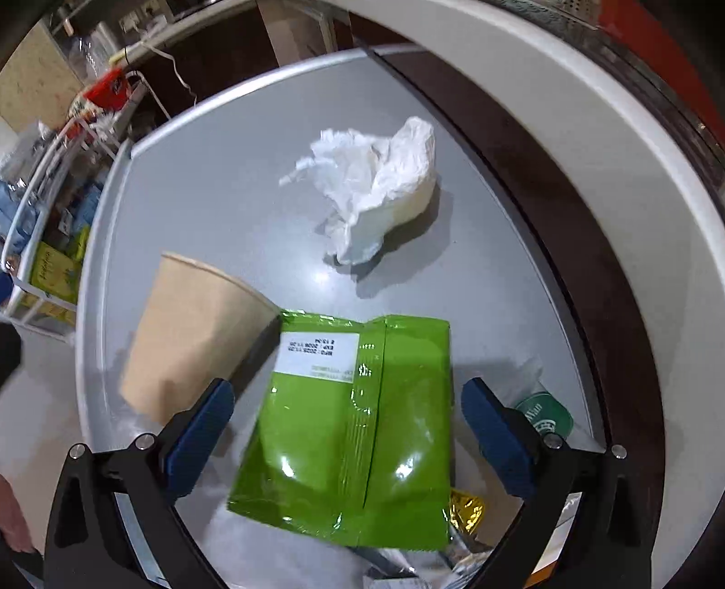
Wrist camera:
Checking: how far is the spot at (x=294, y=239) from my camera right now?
0.179 m.
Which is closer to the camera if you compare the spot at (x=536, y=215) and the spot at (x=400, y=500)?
The spot at (x=400, y=500).
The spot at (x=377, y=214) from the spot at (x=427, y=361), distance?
0.074 m.
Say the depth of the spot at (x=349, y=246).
0.141 m.
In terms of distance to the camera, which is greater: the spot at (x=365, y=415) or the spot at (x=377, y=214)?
The spot at (x=377, y=214).
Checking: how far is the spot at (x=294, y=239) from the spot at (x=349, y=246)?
0.055 m.
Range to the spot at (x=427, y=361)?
0.123 m.
